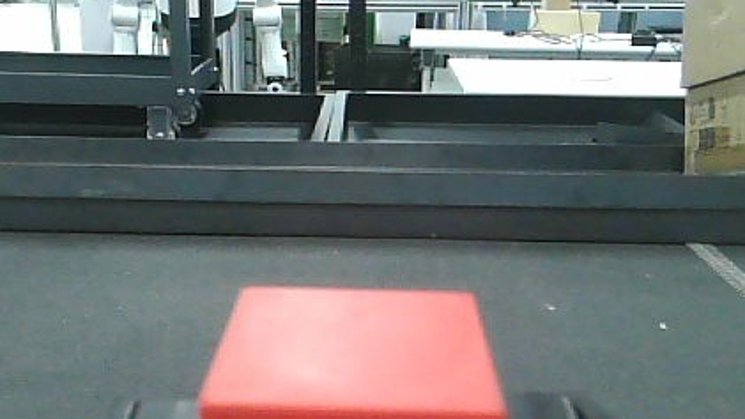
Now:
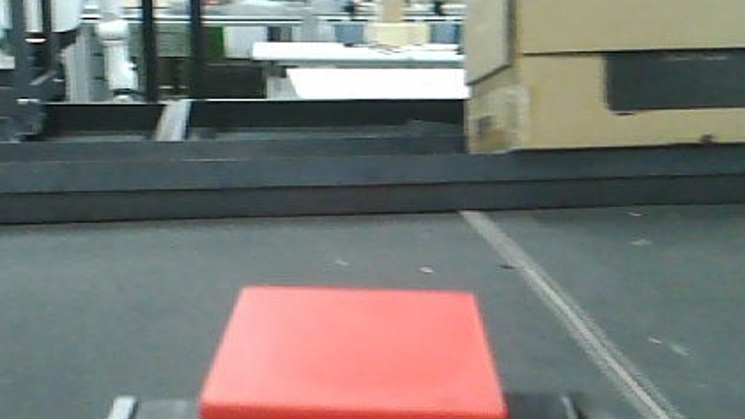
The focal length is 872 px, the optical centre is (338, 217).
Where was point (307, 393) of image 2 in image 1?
moved
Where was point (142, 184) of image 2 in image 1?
[312, 196]
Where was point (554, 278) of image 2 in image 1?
out of view
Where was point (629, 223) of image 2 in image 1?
out of view
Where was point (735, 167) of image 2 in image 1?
out of view
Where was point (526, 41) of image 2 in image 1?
out of view
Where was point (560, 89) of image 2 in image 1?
out of view
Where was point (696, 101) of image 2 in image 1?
out of view
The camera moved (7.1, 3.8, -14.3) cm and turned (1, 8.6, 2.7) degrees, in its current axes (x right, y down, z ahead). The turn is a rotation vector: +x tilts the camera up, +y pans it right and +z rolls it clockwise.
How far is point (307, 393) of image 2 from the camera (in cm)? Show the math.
Same point in image 1: it moved, so can't triangulate
Depth by eye ≈ 9.7 cm
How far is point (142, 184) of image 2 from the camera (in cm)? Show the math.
Same point in image 1: (312, 196)
Lens distortion: small
Corrected for the turn = (312, 196) rotated by (-1, -8.6, -2.7) degrees = (179, 215)
Shift in x = 179 - 142 = 37 px
Pixels from centre = 179 - 338 = -159 px
Depth = (focal length · move right - pixels from centre · move ahead) / shift = (872 · 7.1 - (-159) · (-14.3)) / 37 = (6191.2 - 2273.7) / 37 = 3917.5 / 37 = 105.9 cm
